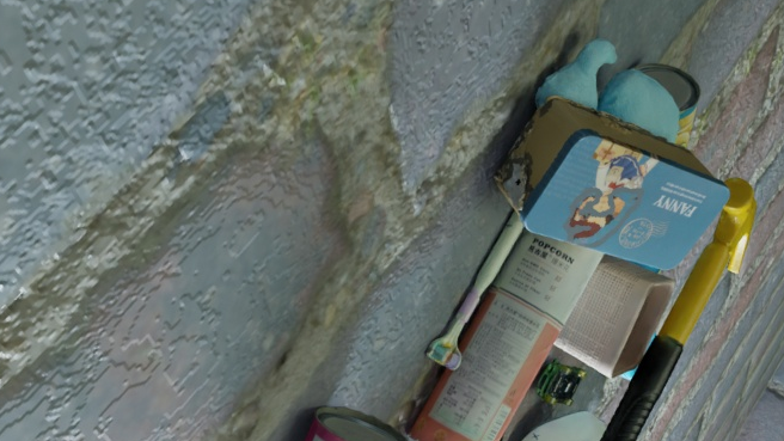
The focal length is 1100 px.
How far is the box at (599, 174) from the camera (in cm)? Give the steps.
Edge pixels: (511, 149), (707, 229)
Real span ≈ 15.9 cm
Apparent span = √((707 − 511)² + (229 − 149)²) = 212 px
Depth = focal length × real span ÷ apparent span = 1100 × 15.9 ÷ 212 = 82.5 cm
